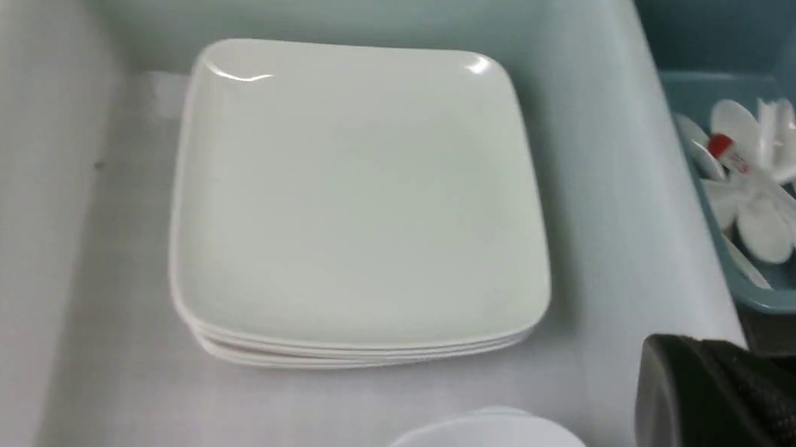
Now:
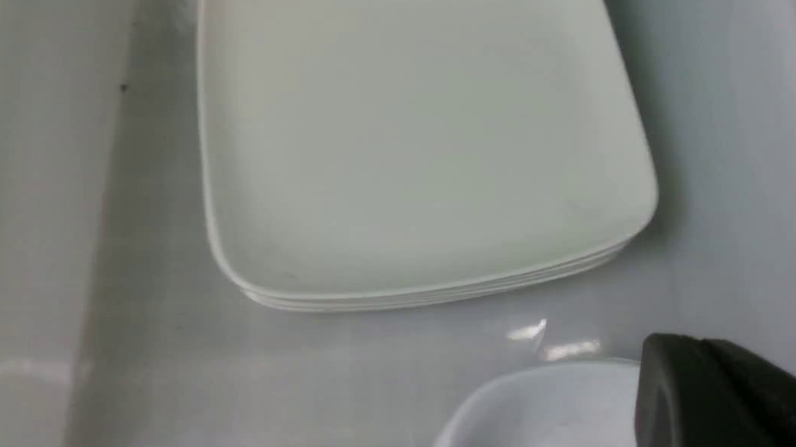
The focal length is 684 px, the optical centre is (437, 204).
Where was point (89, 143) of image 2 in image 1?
[70, 207]
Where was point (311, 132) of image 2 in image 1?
[268, 210]
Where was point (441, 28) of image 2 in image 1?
[388, 132]
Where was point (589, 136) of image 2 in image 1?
[506, 229]
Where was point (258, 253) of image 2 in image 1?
[211, 309]
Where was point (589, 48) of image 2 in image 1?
[511, 157]
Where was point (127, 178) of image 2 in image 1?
[99, 242]
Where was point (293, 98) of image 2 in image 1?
[256, 180]
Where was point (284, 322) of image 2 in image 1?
[227, 377]
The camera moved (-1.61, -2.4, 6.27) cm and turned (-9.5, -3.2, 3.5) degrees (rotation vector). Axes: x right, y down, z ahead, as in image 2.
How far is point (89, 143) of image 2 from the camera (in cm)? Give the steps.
Match in image 1: (70, 207)
Lens distortion: small
Corrected for the turn = (70, 207) rotated by (9.5, 3.2, -3.5) degrees = (112, 115)
Parallax in y = 115 - 143 = -28 px
Pixels from centre = 115 - 204 = -89 px
Depth = (focal length · move down - pixels from centre · move ahead) / parallax = (684 · (-2.4) - (-89) · 6.27) / (-28) = (-1641.6 - (-558.03)) / (-28) = -1083.57 / (-28) = 38.7 cm
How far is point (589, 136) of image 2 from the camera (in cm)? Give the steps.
Match in image 1: (506, 229)
Lens distortion: small
Corrected for the turn = (506, 229) rotated by (9.5, 3.2, -3.5) degrees = (544, 109)
Parallax in x = 544 - 589 = -45 px
Pixels from centre = 544 - 437 = 107 px
Depth = (focal length · move right - pixels from centre · move ahead) / parallax = (684 · (-1.61) - 107 · 6.27) / (-45) = (-1101.24 - 670.89) / (-45) = -1772.13 / (-45) = 39.4 cm
